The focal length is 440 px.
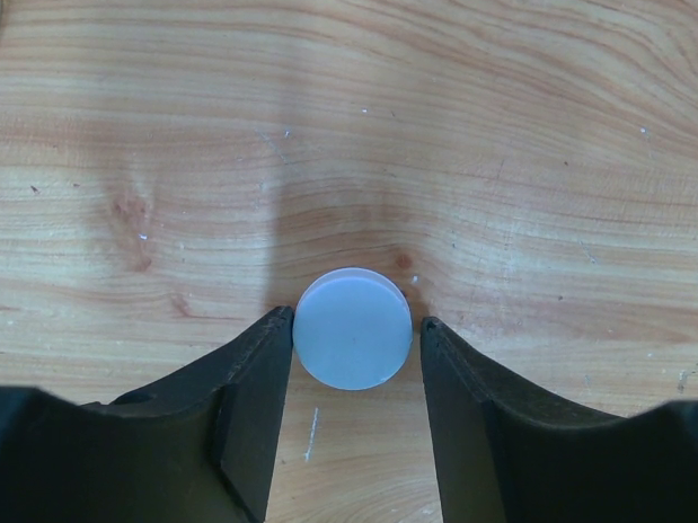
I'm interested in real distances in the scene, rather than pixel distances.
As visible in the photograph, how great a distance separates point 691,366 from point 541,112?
0.345 feet

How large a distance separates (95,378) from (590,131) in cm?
18.9

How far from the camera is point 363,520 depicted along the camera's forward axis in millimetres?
168

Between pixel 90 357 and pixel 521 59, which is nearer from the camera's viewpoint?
pixel 521 59

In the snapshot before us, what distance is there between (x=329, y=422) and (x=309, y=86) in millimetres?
116

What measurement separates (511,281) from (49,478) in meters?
0.136

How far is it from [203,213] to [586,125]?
0.414ft

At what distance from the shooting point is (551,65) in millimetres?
134

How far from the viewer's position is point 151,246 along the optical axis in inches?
5.87

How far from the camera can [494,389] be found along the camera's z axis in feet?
0.273

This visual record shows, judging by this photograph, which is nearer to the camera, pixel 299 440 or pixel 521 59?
pixel 521 59

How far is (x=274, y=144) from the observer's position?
141 millimetres

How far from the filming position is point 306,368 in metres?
0.144

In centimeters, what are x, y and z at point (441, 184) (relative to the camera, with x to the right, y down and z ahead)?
(3.0, -2.5, 14.2)

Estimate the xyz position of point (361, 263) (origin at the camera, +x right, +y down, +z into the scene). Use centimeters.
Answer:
(0.4, 0.1, 14.8)

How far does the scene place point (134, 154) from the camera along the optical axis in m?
0.143

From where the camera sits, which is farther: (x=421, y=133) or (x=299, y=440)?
(x=299, y=440)

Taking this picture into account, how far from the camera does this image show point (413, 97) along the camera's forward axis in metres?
0.137

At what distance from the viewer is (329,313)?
14.0 centimetres

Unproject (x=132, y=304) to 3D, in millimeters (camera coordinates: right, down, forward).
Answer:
(-75, 15, 154)

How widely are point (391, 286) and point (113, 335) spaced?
0.100 meters
